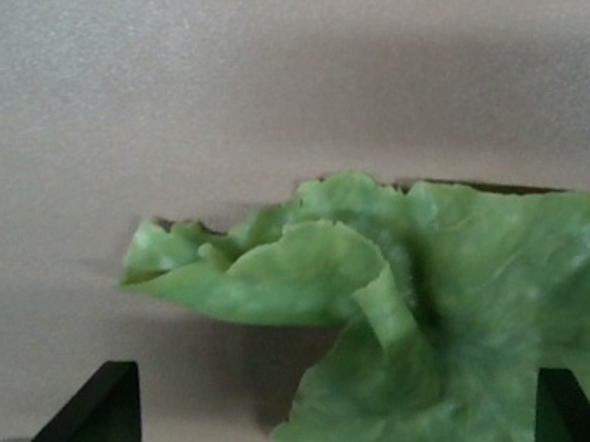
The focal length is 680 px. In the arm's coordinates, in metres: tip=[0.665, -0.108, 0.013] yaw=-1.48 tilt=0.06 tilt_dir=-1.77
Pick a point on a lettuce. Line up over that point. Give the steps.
Lettuce: pixel (458, 289)
Spot straight below the gripper: (339, 378)
Error right in the image ≈ 0.031 m
Error up in the image ≈ 0.023 m
Image right, in the arm's axes = (cos(yaw), sin(yaw)) = (cos(-1.48), sin(-1.48)) = (0.091, -0.996)
Image up, in the arm's axes = (-sin(yaw), cos(yaw)) = (0.996, 0.091)
Move = error right * image right + error up * image up = 0.031 * (0.091, -0.996) + 0.023 * (0.996, 0.091) = (0.026, -0.029) m
Target = tip + move = (0.665, -0.108) + (0.026, -0.029) = (0.691, -0.137) m
Length of the move = sqrt(0.026^2 + (-0.029)^2) = 0.039 m
Already lined up (within 0.02 m)? 0.039 >= 0.02, so no
